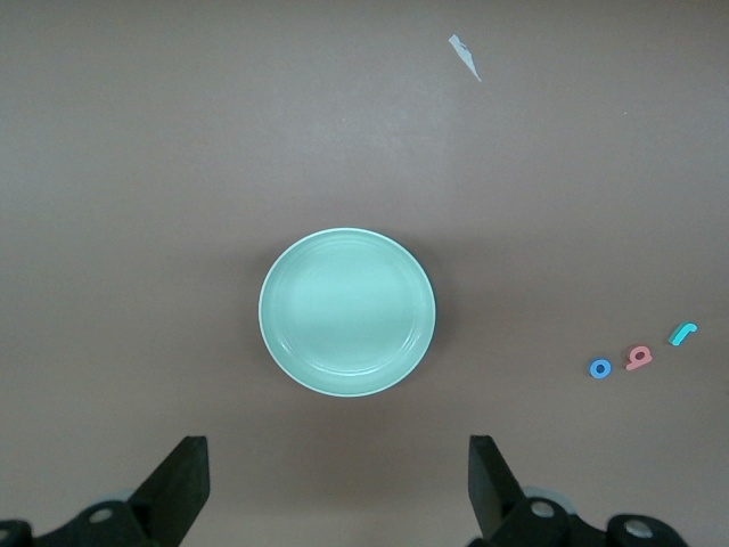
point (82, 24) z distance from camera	18 inches.
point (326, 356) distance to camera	21 inches.
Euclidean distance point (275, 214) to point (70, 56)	10 inches.
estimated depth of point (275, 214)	19 inches.
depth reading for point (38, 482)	23 inches.
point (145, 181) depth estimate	19 inches.
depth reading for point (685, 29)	18 inches.
